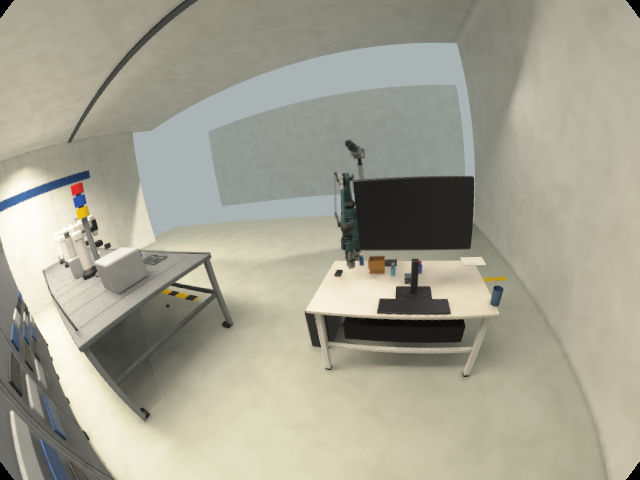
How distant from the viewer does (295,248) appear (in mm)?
4751

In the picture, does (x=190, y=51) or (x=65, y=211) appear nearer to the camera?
(x=190, y=51)

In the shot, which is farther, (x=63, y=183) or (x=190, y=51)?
(x=63, y=183)

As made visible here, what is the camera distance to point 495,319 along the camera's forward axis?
1925 millimetres

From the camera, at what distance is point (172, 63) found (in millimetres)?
3044

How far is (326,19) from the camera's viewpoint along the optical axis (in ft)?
9.220

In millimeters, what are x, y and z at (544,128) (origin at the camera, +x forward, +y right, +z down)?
(1487, 2428, -1206)

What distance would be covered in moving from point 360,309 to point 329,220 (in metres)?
4.981

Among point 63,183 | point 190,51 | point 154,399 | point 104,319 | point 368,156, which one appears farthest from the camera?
point 368,156

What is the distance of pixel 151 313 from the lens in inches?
114.96

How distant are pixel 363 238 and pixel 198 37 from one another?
4.269 metres

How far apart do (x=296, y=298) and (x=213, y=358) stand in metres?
1.338

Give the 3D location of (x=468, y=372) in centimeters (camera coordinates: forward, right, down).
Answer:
(141.4, 119.8, 106.9)

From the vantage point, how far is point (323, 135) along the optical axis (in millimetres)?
9407

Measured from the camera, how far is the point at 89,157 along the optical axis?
4.556 m

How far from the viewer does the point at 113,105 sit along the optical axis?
349.0 cm

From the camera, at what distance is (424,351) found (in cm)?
150.8

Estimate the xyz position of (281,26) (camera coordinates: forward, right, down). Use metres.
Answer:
(2.878, -0.678, -3.760)

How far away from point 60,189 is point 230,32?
6548 mm

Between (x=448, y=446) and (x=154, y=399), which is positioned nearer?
(x=448, y=446)

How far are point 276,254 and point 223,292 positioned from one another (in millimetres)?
1459

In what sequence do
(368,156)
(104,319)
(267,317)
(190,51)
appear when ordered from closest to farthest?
1. (104,319)
2. (267,317)
3. (190,51)
4. (368,156)

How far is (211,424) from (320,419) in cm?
88.9
